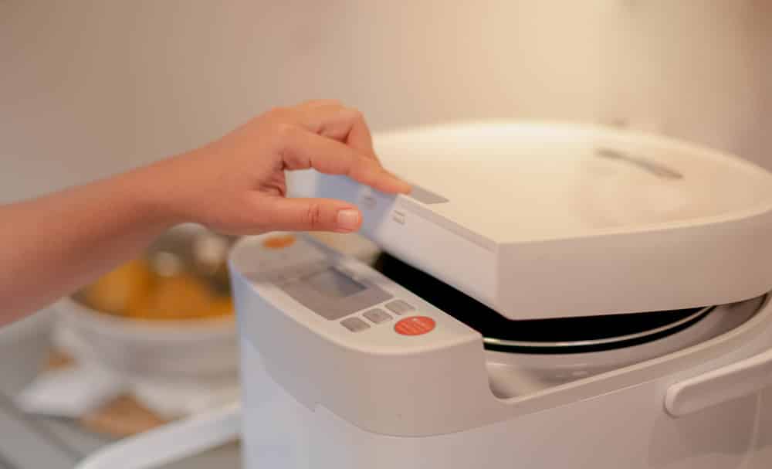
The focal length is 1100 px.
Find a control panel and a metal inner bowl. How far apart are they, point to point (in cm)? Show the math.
Control panel: at (340, 293), depth ~ 65.0 cm
Metal inner bowl: at (540, 329), depth ~ 65.0 cm
Difference in the image plane ~ 12.0 cm
Depth difference = 65.0 - 65.0 = 0.0 cm
Distance = sqrt(difference in the image plane**2 + depth difference**2) = sqrt(12.0**2 + 0.0**2) = 12.0 cm
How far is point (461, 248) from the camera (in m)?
0.605
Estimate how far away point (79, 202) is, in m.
0.705
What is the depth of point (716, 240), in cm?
60.5
